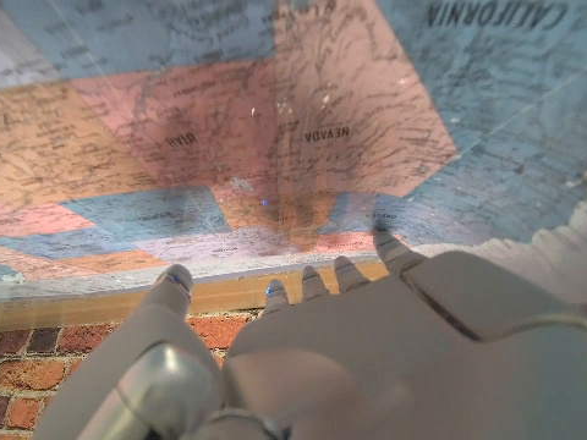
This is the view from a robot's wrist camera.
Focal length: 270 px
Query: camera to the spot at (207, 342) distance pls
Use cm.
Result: approx. 53.5 cm
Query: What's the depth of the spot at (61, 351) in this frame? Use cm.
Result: approx. 58.6 cm
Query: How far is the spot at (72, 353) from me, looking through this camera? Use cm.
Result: approx. 57.9 cm
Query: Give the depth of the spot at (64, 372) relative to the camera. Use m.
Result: approx. 0.567 m
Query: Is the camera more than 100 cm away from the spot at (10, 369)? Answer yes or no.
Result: no
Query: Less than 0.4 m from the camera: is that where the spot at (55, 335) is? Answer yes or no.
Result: no
